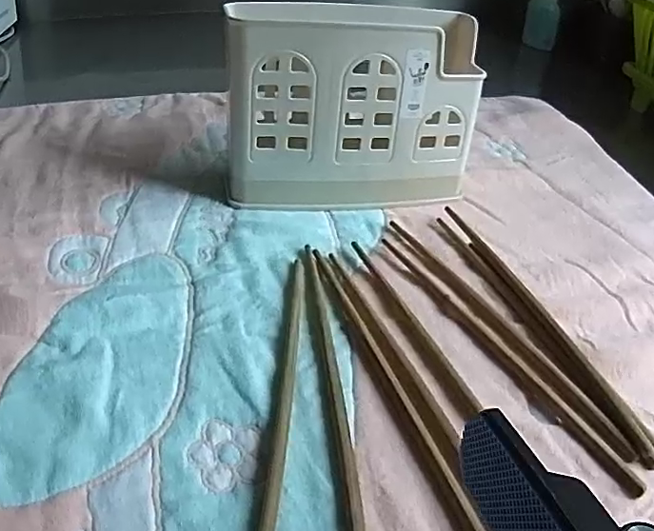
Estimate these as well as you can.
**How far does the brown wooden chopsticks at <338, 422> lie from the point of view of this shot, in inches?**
11.0 in

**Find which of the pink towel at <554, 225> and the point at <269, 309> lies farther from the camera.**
the pink towel at <554, 225>

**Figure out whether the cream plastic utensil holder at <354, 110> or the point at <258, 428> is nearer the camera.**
the point at <258, 428>

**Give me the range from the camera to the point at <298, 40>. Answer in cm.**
36.7 cm

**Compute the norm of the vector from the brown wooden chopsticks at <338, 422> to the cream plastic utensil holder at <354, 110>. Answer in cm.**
22.3 cm

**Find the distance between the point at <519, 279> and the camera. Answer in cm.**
37.6 cm

